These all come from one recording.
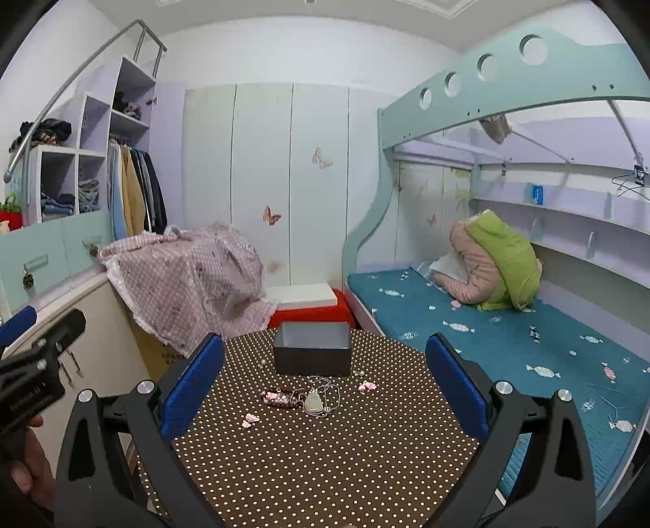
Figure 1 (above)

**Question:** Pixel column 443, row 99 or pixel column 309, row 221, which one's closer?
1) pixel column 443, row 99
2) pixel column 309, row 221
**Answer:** 1) pixel column 443, row 99

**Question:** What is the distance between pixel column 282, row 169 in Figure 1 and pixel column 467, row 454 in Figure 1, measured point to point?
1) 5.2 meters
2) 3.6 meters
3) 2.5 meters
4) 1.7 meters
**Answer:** 4) 1.7 meters

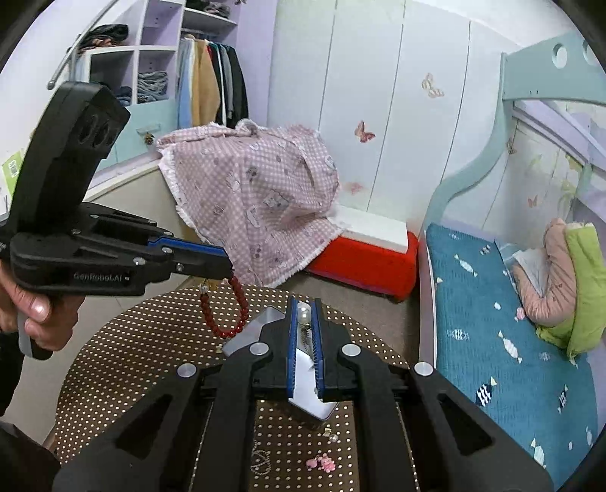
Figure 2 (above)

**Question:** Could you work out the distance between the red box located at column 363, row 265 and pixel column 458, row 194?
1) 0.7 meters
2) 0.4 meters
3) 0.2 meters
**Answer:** 1) 0.7 meters

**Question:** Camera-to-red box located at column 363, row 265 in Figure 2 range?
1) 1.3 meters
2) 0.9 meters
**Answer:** 1) 1.3 meters

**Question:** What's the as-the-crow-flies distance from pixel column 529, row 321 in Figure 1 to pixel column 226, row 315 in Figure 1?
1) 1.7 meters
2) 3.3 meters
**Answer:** 1) 1.7 meters

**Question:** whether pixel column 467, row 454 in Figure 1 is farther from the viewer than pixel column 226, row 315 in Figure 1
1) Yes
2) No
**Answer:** 2) No

